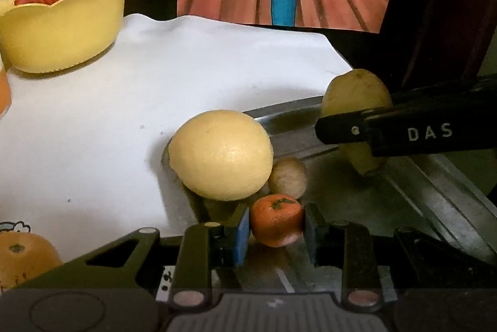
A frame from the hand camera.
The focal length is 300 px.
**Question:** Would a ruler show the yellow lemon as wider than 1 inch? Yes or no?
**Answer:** Yes

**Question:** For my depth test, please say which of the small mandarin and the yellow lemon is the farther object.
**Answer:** yellow lemon

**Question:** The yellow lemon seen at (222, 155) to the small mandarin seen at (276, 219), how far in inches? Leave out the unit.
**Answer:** 1.9

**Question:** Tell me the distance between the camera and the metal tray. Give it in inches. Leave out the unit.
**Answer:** 7.9

